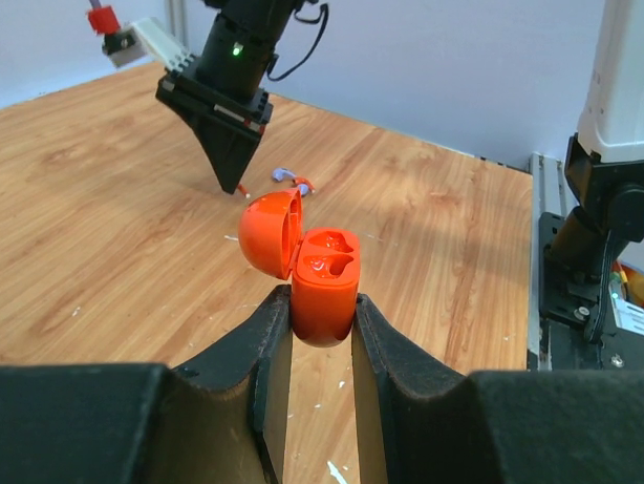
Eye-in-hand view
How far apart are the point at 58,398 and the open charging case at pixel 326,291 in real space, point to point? I'd say 9 centimeters.
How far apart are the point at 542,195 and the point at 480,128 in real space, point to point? I'd say 19 centimeters.
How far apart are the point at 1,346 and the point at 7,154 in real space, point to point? I'd say 29 centimeters.
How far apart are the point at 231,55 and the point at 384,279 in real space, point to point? I'd say 25 centimeters.
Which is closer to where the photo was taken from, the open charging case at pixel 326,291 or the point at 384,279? The open charging case at pixel 326,291, it seems.
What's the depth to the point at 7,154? 48 centimeters.
